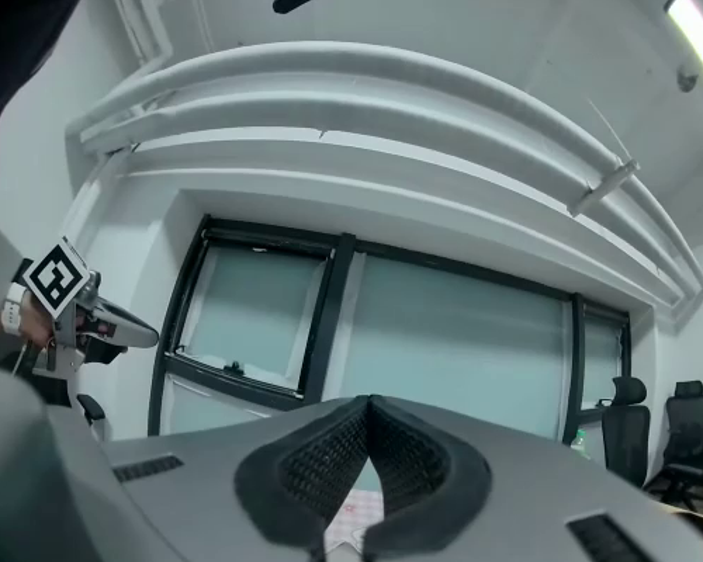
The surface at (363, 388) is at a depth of 100.1 centimetres.
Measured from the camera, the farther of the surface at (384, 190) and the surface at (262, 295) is the surface at (262, 295).
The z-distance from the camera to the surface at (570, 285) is 101.3 centimetres.
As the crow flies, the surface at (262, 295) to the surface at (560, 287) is 194.5 centimetres.
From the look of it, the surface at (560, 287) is 107.5 centimetres from the camera.
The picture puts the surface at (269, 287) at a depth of 116.0 centimetres.
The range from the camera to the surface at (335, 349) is 104.5 centimetres.
